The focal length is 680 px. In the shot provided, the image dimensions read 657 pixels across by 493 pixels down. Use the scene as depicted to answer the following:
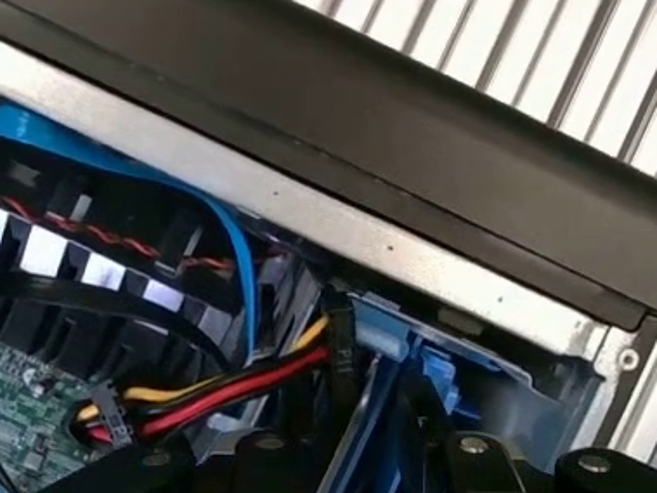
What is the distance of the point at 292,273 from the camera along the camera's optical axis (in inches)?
9.28

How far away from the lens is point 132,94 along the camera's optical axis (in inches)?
5.85

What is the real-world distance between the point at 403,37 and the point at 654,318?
0.206m

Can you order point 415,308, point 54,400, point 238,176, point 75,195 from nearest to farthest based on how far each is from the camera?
point 238,176 → point 415,308 → point 75,195 → point 54,400

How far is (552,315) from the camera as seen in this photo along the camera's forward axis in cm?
16.0

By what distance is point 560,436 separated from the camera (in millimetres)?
173

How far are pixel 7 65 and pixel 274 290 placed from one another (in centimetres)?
11.6

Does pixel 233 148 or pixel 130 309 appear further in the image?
pixel 130 309

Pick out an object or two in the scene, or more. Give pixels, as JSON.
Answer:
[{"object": "blue-framed disk", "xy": [352, 457]}]

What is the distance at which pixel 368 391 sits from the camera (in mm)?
181

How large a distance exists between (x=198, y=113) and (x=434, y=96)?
5.4cm

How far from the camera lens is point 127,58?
0.146m

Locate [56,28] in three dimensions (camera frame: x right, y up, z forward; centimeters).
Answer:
(-6.0, 4.8, 14.6)

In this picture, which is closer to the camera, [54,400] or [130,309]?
[130,309]

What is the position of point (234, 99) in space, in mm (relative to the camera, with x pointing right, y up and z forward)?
(-21, 32, 149)

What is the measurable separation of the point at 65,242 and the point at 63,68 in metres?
0.083

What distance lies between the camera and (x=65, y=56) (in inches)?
5.77

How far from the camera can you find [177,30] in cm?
14.7
